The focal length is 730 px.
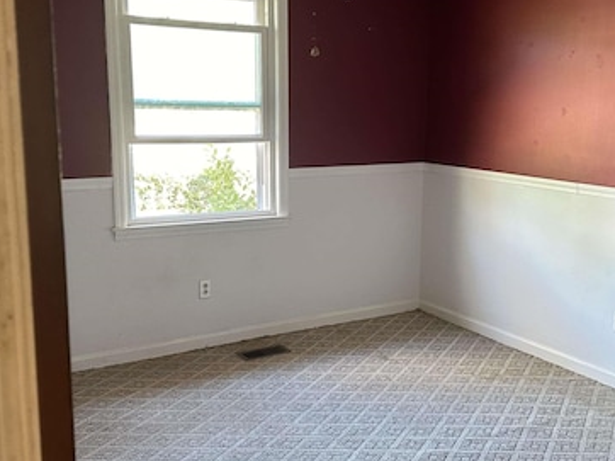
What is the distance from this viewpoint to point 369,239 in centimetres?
494

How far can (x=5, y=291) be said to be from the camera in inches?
22.8

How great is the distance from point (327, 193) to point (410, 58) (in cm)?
109

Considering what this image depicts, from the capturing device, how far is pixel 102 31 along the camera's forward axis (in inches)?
153

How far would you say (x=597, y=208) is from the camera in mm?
3832

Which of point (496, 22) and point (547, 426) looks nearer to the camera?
point (547, 426)

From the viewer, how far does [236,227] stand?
4.42 m

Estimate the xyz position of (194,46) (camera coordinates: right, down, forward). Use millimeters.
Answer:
(-635, -1042, 4192)

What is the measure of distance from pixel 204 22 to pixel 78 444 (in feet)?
7.64

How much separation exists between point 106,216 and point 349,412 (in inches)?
65.9

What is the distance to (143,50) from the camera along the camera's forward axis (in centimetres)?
405

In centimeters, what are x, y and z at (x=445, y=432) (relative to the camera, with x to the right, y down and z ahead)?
(64, 94, 333)

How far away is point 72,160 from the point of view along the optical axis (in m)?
3.91

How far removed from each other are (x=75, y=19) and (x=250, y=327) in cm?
202

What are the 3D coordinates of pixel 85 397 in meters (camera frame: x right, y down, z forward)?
(-1.10, 0.83, 3.75)

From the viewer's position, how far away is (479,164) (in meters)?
4.62

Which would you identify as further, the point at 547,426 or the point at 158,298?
the point at 158,298

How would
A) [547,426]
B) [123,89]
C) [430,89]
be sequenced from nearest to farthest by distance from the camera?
1. [547,426]
2. [123,89]
3. [430,89]

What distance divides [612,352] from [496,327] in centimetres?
87

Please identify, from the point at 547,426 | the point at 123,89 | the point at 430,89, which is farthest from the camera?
the point at 430,89

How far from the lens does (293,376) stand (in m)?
4.01

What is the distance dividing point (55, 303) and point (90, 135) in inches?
137

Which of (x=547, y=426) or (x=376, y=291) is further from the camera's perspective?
(x=376, y=291)
